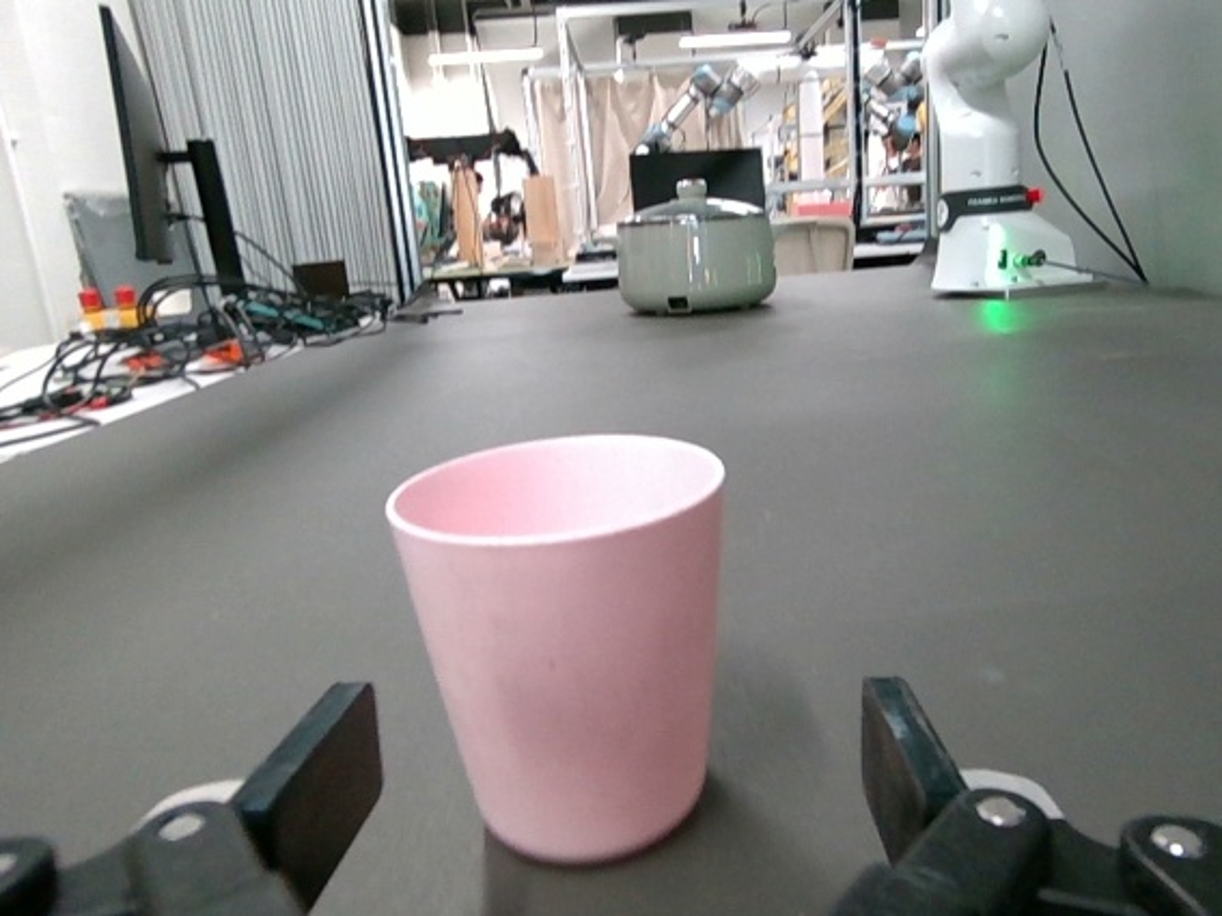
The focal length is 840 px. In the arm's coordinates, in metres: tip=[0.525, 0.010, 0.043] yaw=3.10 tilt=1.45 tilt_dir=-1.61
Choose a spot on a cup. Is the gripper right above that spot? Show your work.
Cup: at (561, 639)
Going straight down, the gripper lands at: (627, 738)
Gap right in the picture ≈ -0.011 m
Gap up in the picture ≈ 0.005 m
Picture right, in the arm's axes = (cos(yaw), sin(yaw)) = (cos(3.10), sin(3.10)) = (-0.999, 0.042)
Picture up, in the arm's axes = (-sin(yaw), cos(yaw)) = (-0.042, -0.999)
Move = gap right × picture right + gap up × picture up = -0.011 × (-0.999, 0.042) + 0.005 × (-0.042, -0.999) = (0.011, -0.005) m
Goal = tip + move = (0.525, 0.010) + (0.011, -0.005) = (0.536, 0.005) m
Length of the move = √(0.011² + (-0.005)²) = 0.012 m
Lined up (within 0.02 m)? 0.012 < 0.02, so yes
